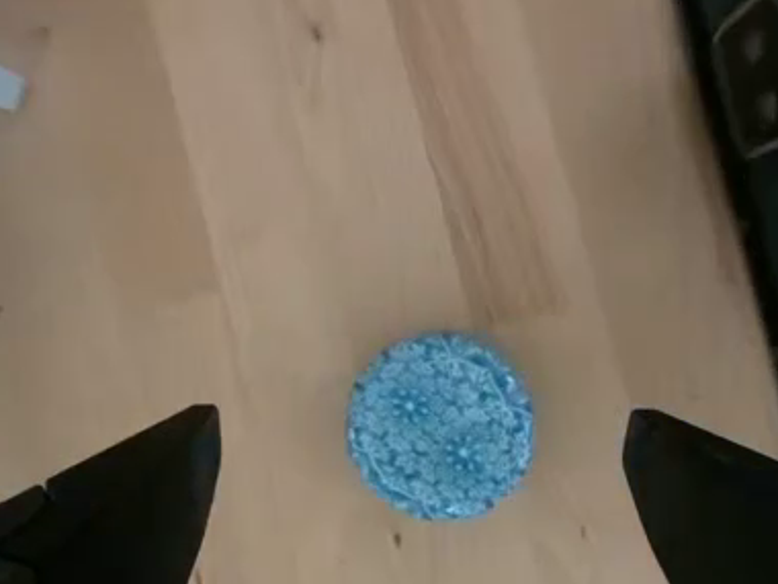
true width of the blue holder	6 cm
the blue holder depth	22 cm
